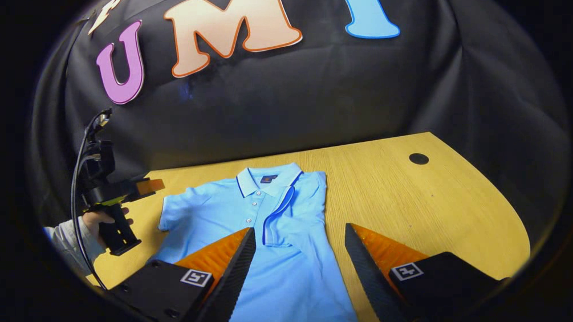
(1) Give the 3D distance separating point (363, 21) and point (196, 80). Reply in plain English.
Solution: Looks like 48.7 centimeters.
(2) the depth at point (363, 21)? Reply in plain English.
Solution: Around 31.2 centimeters.
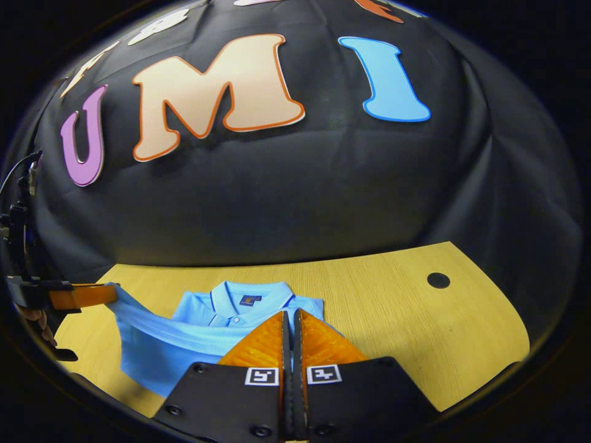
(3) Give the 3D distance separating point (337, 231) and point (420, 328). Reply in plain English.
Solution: Looks like 28.7 centimeters.
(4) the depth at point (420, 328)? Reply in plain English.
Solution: Around 23.2 centimeters.
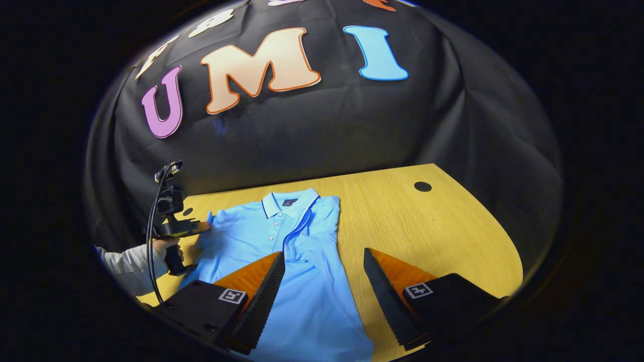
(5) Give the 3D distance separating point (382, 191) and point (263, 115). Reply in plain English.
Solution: Looks like 42.6 centimeters.
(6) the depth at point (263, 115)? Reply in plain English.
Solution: Around 41.0 centimeters.
